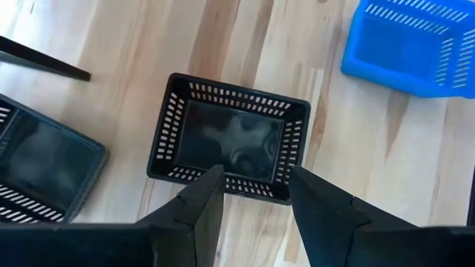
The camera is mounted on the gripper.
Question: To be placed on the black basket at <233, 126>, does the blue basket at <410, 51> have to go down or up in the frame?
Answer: Down.

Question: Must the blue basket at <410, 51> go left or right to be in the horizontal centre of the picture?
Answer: Left.

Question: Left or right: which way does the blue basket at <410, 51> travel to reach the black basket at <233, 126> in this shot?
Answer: Left.

